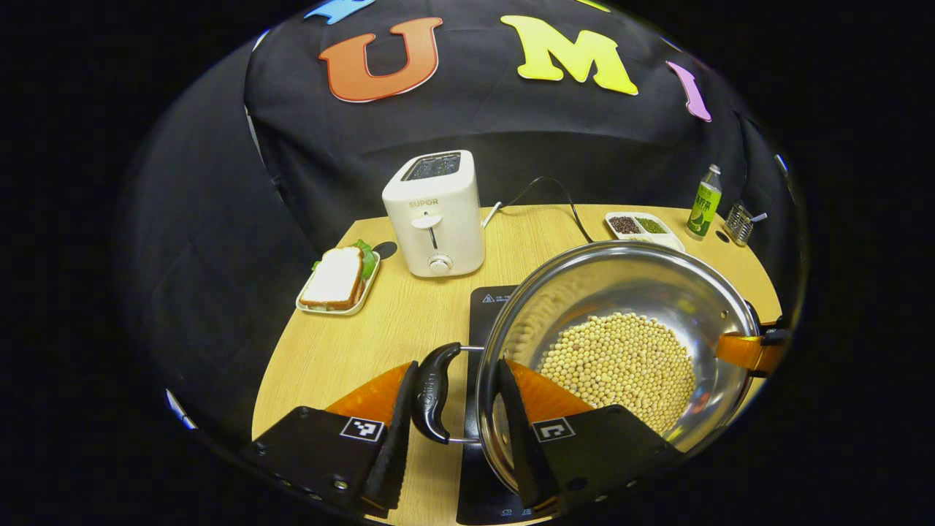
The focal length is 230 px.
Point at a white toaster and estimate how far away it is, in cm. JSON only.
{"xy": [429, 192], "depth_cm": 25.0}
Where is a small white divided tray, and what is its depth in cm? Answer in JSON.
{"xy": [647, 236], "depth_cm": 35.2}
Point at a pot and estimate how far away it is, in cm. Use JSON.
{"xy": [611, 276], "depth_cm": 18.6}
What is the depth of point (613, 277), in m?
0.187
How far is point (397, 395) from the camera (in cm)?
9.7
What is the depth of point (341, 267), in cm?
32.2
